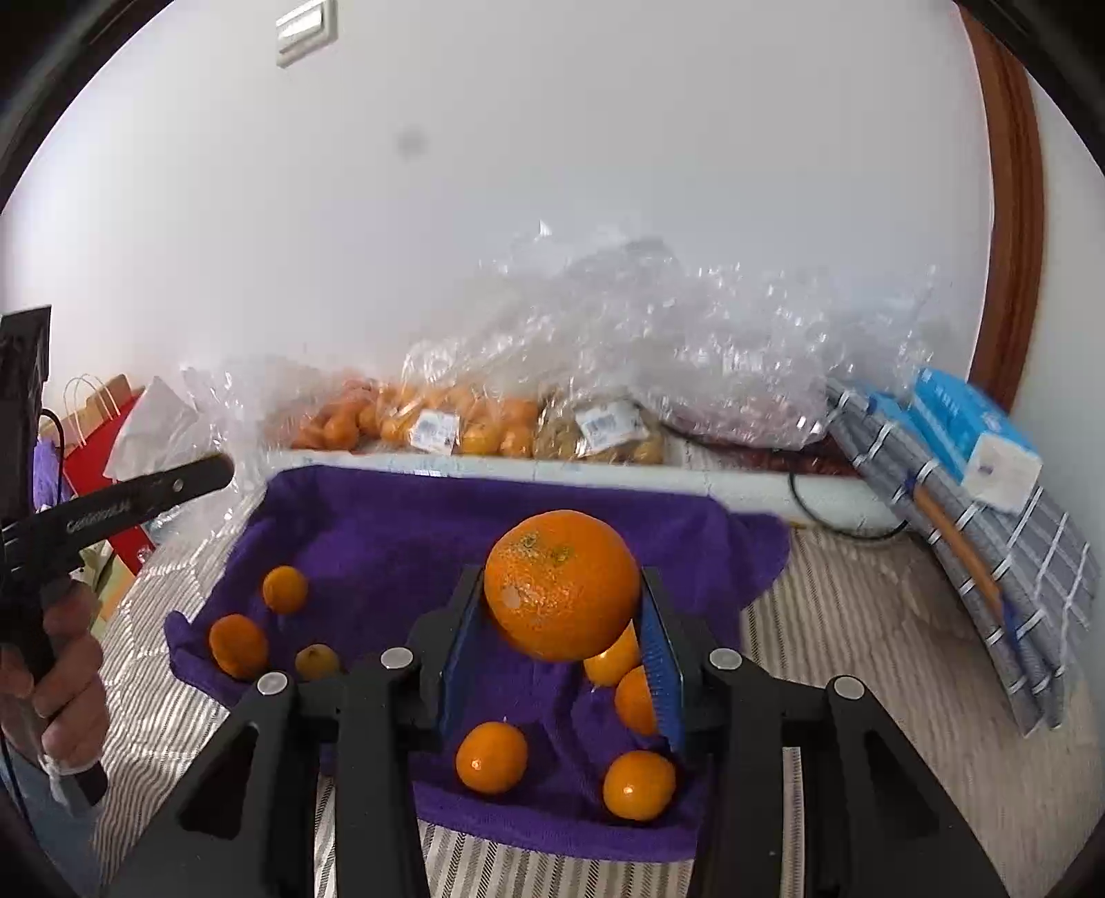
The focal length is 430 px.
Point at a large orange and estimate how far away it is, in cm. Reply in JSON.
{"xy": [561, 584], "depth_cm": 9.6}
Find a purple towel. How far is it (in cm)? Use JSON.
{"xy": [387, 539], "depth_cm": 29.6}
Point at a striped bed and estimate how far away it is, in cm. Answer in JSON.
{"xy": [864, 657], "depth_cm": 18.7}
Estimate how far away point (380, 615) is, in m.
0.240
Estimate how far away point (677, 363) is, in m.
0.338
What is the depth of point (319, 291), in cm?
40.8
